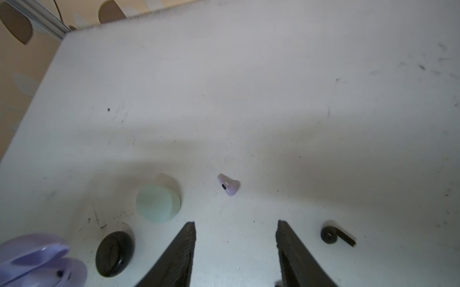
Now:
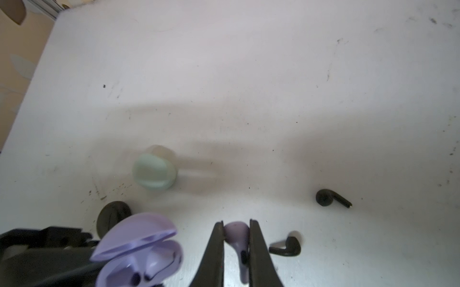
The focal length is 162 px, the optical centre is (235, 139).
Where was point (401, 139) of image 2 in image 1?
[399, 178]
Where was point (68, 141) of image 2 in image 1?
[68, 164]
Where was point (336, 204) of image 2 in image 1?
[341, 242]
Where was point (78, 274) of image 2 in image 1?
moved
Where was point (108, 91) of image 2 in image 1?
[112, 114]
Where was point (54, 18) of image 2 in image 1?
[60, 38]
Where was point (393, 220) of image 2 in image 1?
[395, 259]
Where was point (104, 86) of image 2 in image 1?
[108, 109]
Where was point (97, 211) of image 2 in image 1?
[96, 241]
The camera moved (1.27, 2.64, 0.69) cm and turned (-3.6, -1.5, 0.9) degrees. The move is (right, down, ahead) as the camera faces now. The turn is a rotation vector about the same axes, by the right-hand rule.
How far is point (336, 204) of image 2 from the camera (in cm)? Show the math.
In image 1: (341, 242)
Lens distortion: small, but non-square pixels can throw off triangulation
Estimated depth: about 16.9 cm
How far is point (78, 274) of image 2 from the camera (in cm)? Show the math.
In image 1: it moved, so can't triangulate
Estimated depth: about 10.1 cm
